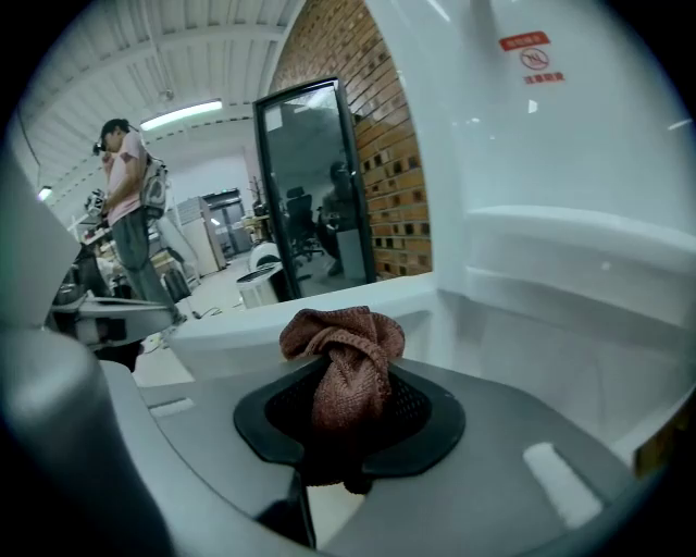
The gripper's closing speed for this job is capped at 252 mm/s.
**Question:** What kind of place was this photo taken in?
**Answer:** It was taken indoors, in what looks like a workshop or lab with a white ceiling and strip lights.

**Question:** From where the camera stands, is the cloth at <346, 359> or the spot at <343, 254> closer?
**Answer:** Closer: the cloth at <346, 359>

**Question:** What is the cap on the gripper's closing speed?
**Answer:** The closing speed is capped at 252 mm/s.

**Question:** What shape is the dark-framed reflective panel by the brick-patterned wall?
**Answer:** It is a tall, upright rectangle.

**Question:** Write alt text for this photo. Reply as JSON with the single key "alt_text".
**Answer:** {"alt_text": "Fisheye view from a gripper of a bunched brown cloth, with a white surround, a brick-patterned wall and a standing person in a cap in the background."}

